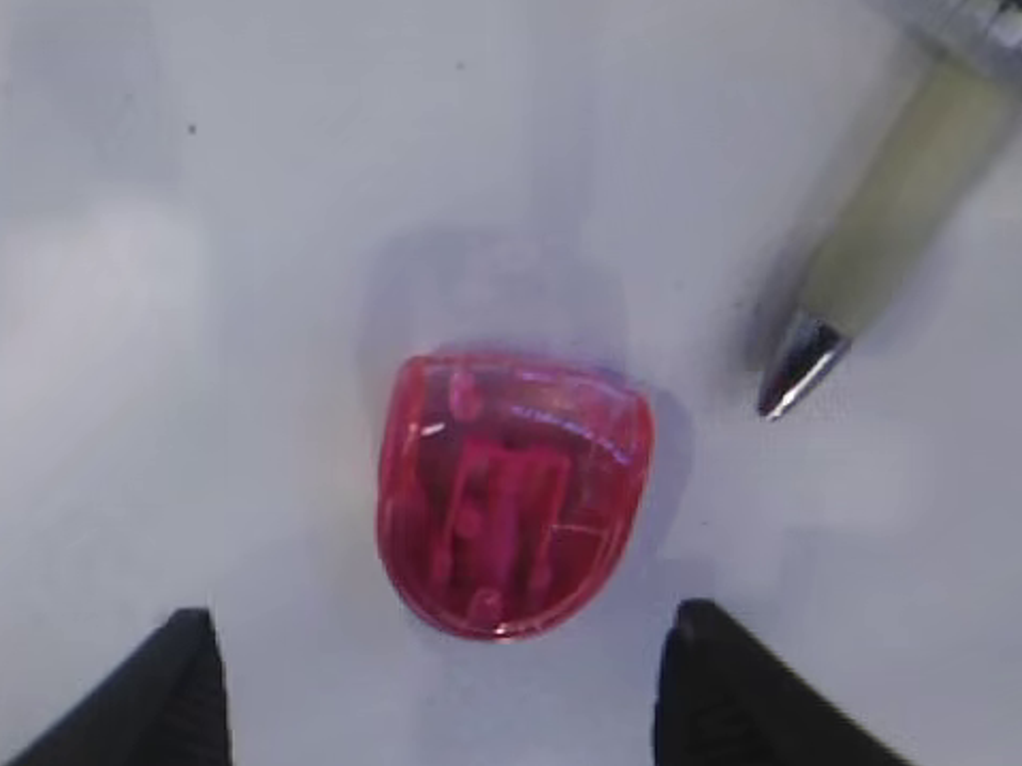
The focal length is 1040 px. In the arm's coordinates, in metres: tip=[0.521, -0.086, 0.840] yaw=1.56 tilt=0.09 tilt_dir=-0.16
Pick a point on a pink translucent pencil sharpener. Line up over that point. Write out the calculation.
Pink translucent pencil sharpener: at (513, 493)
Spot straight below the gripper: (435, 502)
Offset right in the picture ≈ 0.010 m
Offset up in the picture ≈ 0.001 m
Picture right, in the arm's axes = (cos(yaw), sin(yaw)) = (cos(1.56), sin(1.56)) = (0.011, 1.000)
Picture up, in the arm's axes = (-sin(yaw), cos(yaw)) = (-1.000, 0.011)
Move = offset right × picture right + offset up × picture up = 0.010 × (0.011, 1.000) + 0.001 × (-1.000, 0.011) = (-0.001, 0.010) m
Goal = tip + move = (0.521, -0.086) + (-0.001, 0.010) = (0.520, -0.076) m
Length of the move = √((-0.001)² + 0.010²) = 0.010 m
Lined up before the move (within 0.02 m)? 0.010 < 0.02, so yes
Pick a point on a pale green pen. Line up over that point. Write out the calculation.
Pale green pen: at (869, 244)
Spot straight below the gripper: (435, 502)
Offset right in the picture ≈ 0.058 m
Offset up in the picture ≈ 0.034 m
Picture right, in the arm's axes = (cos(yaw), sin(yaw)) = (cos(1.56), sin(1.56)) = (0.011, 1.000)
Picture up, in the arm's axes = (-sin(yaw), cos(yaw)) = (-1.000, 0.011)
Move = offset right × picture right + offset up × picture up = 0.058 × (0.011, 1.000) + 0.034 × (-1.000, 0.011) = (-0.033, 0.058) m
Goal = tip + move = (0.521, -0.086) + (-0.033, 0.058) = (0.488, -0.028) m
Length of the move = √((-0.033)² + 0.058²) = 0.067 m
Lined up before the move (within 0.02 m)? 0.067 ≥ 0.02, so no
